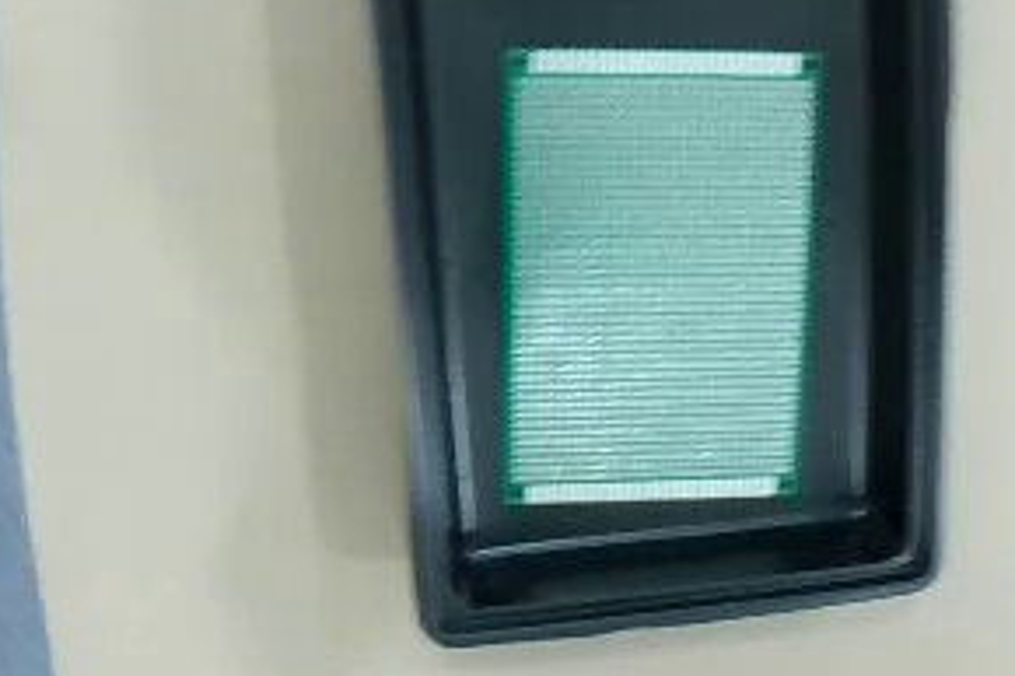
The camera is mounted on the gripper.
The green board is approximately 8.1 centimetres in width.
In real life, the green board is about 12.0 centimetres long.
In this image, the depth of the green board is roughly 32.2 centimetres.
